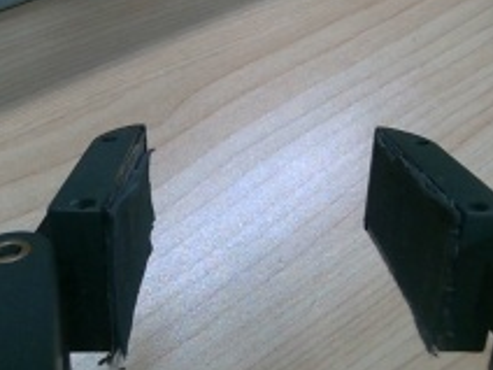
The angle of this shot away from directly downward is 30 degrees.
